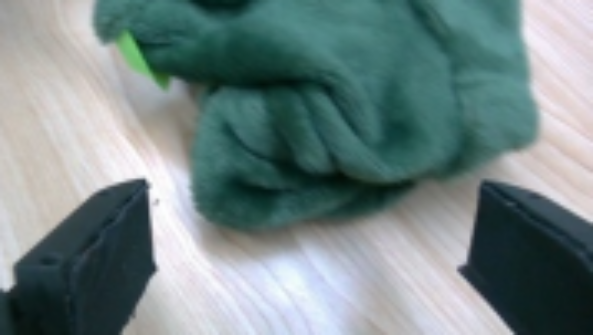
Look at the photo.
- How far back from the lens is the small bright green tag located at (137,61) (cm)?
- 12.8 cm
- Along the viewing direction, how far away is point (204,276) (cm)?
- 13.1 cm
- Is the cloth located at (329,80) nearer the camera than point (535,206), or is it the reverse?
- point (535,206)
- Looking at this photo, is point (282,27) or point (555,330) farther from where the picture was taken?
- point (282,27)
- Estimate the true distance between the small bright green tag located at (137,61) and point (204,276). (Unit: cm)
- 7.1 cm
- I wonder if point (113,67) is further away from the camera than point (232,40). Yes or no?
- yes
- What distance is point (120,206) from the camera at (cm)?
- 7.9 cm
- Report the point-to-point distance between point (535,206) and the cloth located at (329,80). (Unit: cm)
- 5.6 cm
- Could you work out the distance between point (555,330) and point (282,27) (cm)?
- 9.2 cm
